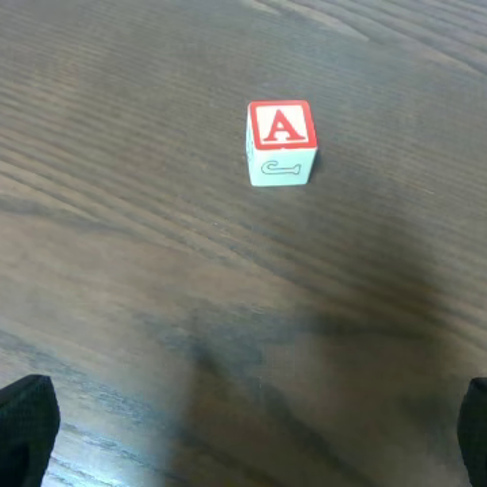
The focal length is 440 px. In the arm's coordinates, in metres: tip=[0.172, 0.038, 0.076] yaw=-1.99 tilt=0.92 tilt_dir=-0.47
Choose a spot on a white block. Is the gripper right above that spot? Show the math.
White block: at (280, 133)
Spot straight below the gripper: (237, 427)
Gap right in the image ≈ 0.016 m
Gap up in the image ≈ 0.126 m
Image right, in the arm's axes = (cos(yaw), sin(yaw)) = (cos(-1.99), sin(-1.99)) = (-0.407, -0.913)
Image up, in the arm's axes = (-sin(yaw), cos(yaw)) = (0.913, -0.407)
Move = gap right × image right + gap up × image up = 0.016 × (-0.407, -0.913) + 0.126 × (0.913, -0.407) = (0.109, -0.066) m
Goal = tip + move = (0.172, 0.038) + (0.109, -0.066) = (0.281, -0.028) m
Length of the move = √(0.109² + (-0.066)²) = 0.127 m
Lined up (within 0.02 m)? 0.127 ≥ 0.02, so no
